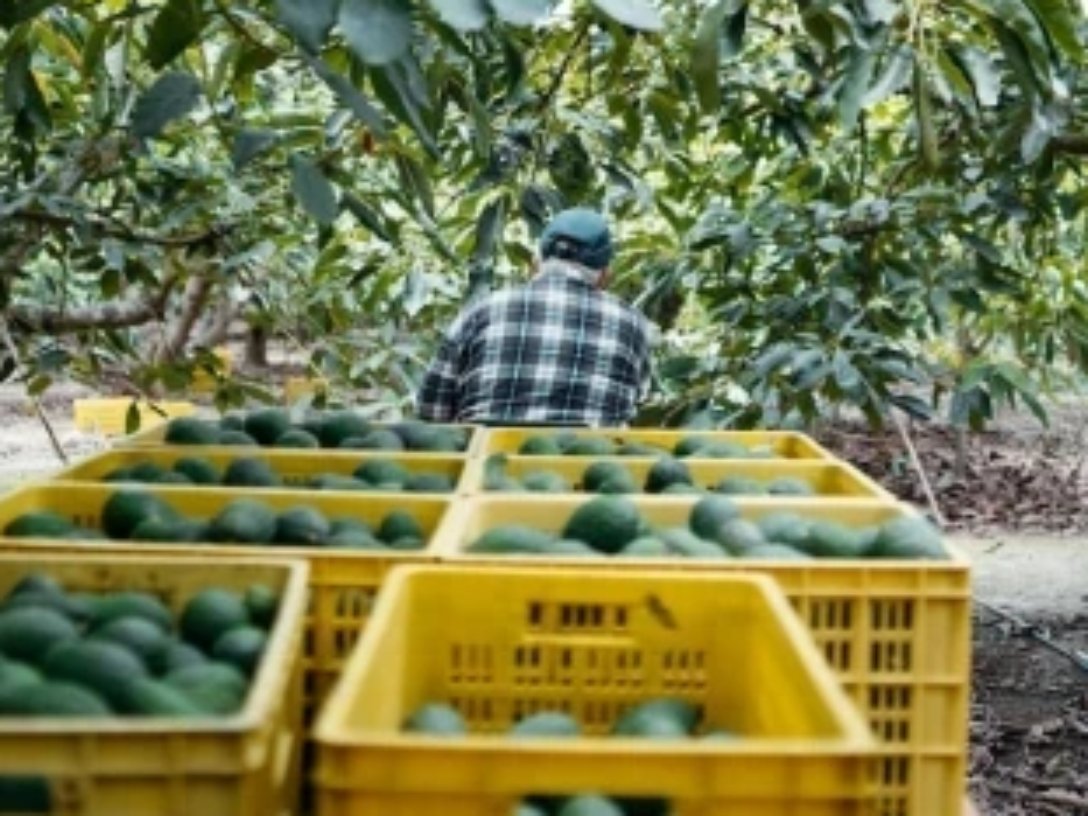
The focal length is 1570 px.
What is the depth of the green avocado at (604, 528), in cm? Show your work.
Edge pixels: (563, 526), (645, 526)
True span ~ 9.3 cm
Span in pixels = 645 - 563 = 82 px
Depth = focal length * true span / span in pixels = 1570 * 9.3 / 82 = 178.1 cm
